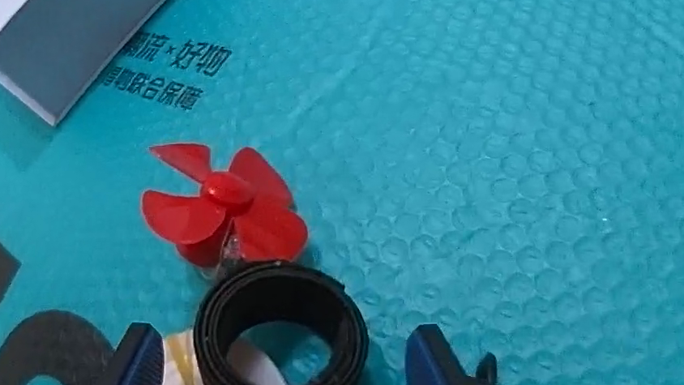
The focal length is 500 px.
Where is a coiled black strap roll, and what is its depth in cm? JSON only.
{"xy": [260, 293], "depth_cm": 12.3}
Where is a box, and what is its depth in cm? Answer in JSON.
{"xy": [40, 19], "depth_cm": 19.4}
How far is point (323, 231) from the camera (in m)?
0.154
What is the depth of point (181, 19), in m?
0.227
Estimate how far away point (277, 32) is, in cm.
19.9
